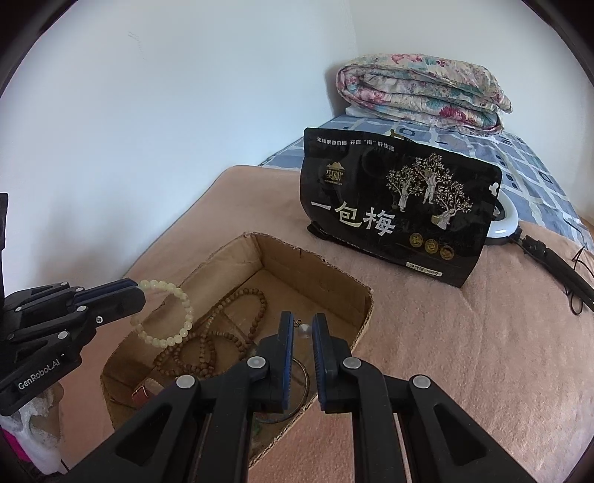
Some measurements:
From the camera's point of view, how much farther is the folded floral quilt at column 423, row 88 than the open cardboard box at column 348, row 293?
Approximately 0.400 m.

What distance separates the black snack pouch at column 397, row 205 from the camera?
Approximately 0.235 m.

What's the depth of the spot at pixel column 258, row 422 in this frame?
Approximately 0.169 m.

